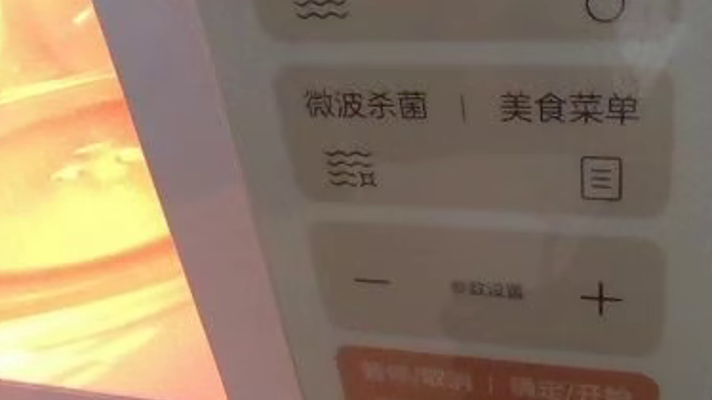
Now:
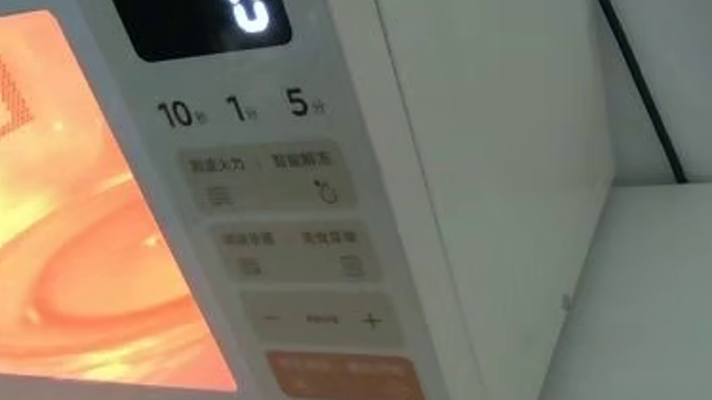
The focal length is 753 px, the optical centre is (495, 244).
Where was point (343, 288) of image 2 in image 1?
[561, 227]
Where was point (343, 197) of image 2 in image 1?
[642, 6]
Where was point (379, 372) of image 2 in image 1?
out of view
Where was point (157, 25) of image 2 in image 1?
out of view
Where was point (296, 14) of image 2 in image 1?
out of view
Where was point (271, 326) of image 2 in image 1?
[365, 299]
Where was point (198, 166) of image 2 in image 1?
out of view
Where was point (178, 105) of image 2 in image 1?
out of view
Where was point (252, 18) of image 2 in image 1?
out of view
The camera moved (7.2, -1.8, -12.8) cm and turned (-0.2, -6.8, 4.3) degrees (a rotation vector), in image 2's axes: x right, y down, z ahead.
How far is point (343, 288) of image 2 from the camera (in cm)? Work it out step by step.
Match in image 1: (561, 227)
Lens distortion: small
Without the rotation = (561, 227) rotated by (0.2, 6.8, -4.3) degrees = (651, 216)
Disparity in x = 651 - 343 = 308 px
Pixels from centre = 651 - 495 = 156 px
Depth = (focal length · move right - pixels from centre · move ahead) / disparity = (753 · 7.2 - 156 · (-12.8)) / 308 = (5421.6 - (-1996.8)) / 308 = 7418.4 / 308 = 24.1 cm
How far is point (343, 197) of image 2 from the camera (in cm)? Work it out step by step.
Match in image 1: (642, 6)
Lens distortion: small
Without the rotation = (642, 6) rotated by (0.2, 6.8, -4.3) degrees = (718, -18)
Disparity in x = 718 - 343 = 375 px
Pixels from centre = 718 - 495 = 223 px
Depth = (focal length · move right - pixels from centre · move ahead) / disparity = (753 · 7.2 - 223 · (-12.8)) / 375 = (5421.6 - (-2854.4)) / 375 = 8276 / 375 = 22.1 cm
